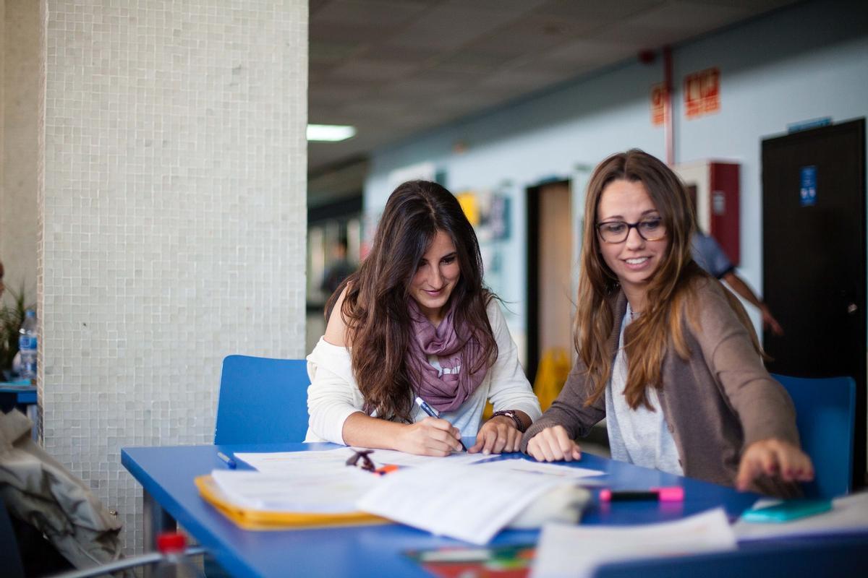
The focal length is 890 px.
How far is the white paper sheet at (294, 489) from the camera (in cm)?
118.6
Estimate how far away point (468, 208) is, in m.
9.047
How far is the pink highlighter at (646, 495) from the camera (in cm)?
121.2
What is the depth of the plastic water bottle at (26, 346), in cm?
405.5
